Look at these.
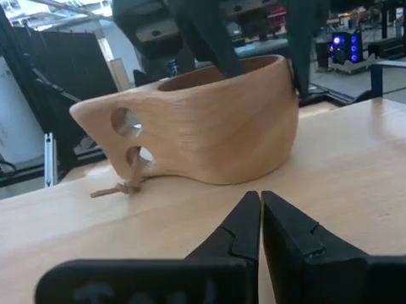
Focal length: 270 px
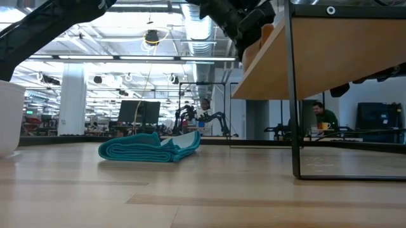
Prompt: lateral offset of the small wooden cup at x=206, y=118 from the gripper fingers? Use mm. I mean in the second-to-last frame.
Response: Left 24 millimetres.

